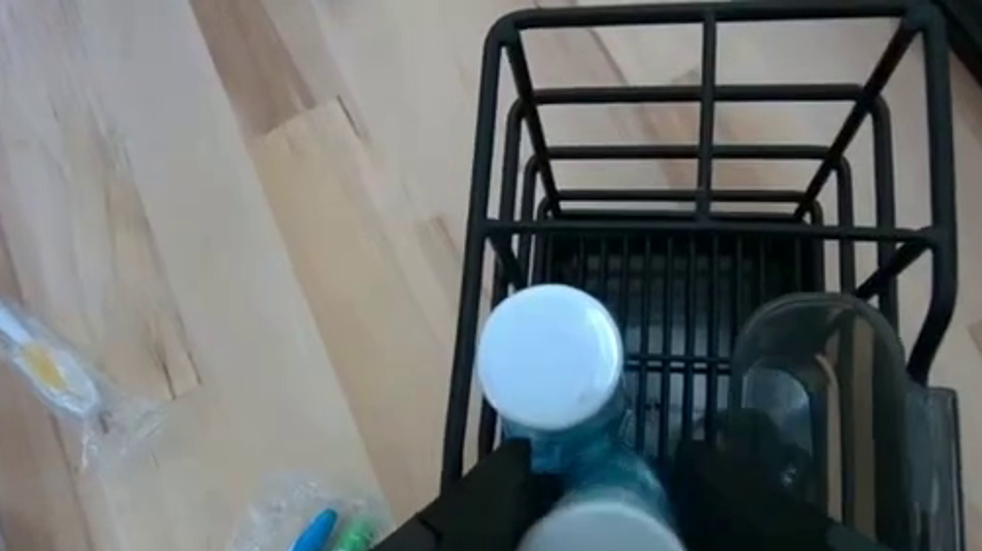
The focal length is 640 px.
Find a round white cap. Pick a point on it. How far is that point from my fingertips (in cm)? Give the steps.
Where the fingertips would meet: pixel (606, 463), depth ≈ 10.9 cm
Round white cap: pixel (551, 363), depth ≈ 9.3 cm
Ahead = object depth − fingertip depth = 9.3 − 10.9 = -1.6 cm
Right of the fingertips ≈ -0.9 cm
Down from the fingertips ≈ -1.7 cm
Total distance = √(ahead² + right² + down²) = √((-1.6)² + (-0.9)² + (-1.7)²) = 2.5 cm
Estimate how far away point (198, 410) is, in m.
0.212
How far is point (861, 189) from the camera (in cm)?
19.9
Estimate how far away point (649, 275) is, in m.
0.185
